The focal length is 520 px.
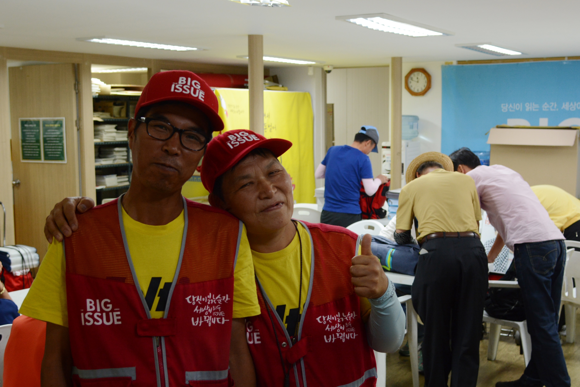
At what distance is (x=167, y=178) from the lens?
1.23 metres

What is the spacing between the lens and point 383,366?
272 centimetres

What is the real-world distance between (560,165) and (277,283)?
5.69m

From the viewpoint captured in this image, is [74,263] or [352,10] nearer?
[74,263]

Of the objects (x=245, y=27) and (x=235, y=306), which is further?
(x=245, y=27)

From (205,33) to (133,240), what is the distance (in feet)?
11.2

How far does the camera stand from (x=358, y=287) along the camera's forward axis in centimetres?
133

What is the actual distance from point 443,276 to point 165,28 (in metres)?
2.71

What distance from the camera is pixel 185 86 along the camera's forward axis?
1.26 metres

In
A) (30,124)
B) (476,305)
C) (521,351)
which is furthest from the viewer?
(30,124)

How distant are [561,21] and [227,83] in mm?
4223

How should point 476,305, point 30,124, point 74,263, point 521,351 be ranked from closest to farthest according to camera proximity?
1. point 74,263
2. point 476,305
3. point 521,351
4. point 30,124

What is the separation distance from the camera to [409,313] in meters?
3.38

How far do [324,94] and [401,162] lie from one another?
1698 millimetres

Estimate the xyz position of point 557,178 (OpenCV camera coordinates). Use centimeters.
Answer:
(314, -18, 611)

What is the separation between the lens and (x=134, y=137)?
1.29 metres

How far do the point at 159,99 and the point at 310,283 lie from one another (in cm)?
60

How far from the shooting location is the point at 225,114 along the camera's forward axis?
583 cm

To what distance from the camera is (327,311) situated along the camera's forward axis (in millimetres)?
1381

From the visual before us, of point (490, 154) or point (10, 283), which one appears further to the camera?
point (490, 154)

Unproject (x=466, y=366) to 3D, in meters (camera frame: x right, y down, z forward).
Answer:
(1.04, 1.02, 3.07)

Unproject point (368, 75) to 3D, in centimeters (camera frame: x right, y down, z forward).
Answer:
(126, -190, 838)

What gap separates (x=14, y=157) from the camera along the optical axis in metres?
6.34
